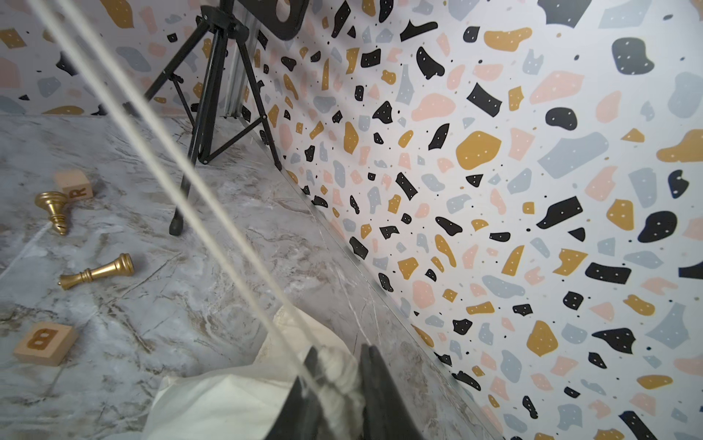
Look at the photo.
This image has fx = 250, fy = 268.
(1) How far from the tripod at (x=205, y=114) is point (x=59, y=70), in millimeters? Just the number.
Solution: 317
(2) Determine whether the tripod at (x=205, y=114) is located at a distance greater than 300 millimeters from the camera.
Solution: yep
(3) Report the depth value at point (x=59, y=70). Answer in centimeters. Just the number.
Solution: 44.9
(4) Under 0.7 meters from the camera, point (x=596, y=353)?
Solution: yep
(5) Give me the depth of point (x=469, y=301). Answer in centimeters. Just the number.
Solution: 47.2
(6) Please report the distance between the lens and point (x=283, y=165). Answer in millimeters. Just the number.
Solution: 673
